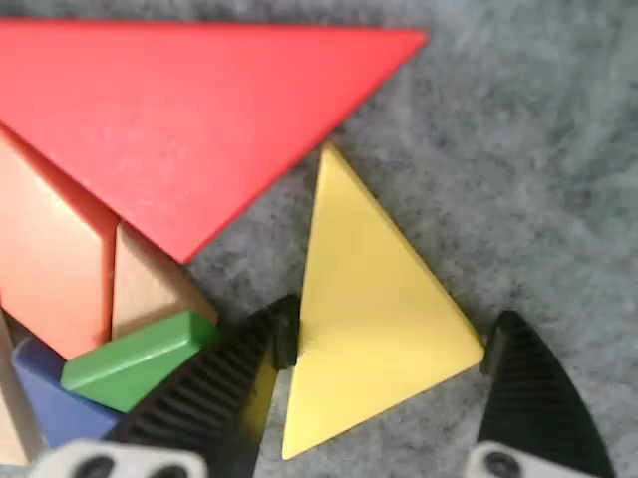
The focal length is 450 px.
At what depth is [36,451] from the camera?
14.2 cm

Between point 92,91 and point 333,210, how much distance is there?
0.177 feet

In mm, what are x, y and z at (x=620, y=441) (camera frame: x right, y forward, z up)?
(94, 137, -63)

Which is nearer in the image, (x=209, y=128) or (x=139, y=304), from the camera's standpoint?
(x=209, y=128)

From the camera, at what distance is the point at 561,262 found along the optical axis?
10.7cm

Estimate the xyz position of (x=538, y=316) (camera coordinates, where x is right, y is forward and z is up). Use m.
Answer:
(0.057, 0.116, -0.021)

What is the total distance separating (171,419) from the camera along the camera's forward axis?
8.3 cm

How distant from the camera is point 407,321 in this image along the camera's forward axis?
11.5cm

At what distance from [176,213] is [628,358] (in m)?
0.122

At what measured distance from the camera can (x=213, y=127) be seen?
0.090 m

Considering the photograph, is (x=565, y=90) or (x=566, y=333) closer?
(x=565, y=90)

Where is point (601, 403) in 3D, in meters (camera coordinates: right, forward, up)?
(0.082, 0.130, -0.048)

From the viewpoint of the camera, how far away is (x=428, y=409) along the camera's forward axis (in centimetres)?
13.4

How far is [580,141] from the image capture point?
9.3 cm

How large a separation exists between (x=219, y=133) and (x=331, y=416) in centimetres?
8.9

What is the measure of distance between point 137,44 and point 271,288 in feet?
0.205

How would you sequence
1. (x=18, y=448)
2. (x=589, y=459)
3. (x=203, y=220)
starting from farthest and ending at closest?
1. (x=18, y=448)
2. (x=203, y=220)
3. (x=589, y=459)

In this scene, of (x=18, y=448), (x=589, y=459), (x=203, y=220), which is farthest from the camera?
(x=18, y=448)

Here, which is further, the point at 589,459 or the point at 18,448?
the point at 18,448

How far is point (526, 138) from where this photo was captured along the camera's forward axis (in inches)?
3.67

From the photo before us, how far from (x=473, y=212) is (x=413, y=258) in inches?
0.66

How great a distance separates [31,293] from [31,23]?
0.065 metres

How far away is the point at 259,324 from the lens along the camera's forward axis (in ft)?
0.358
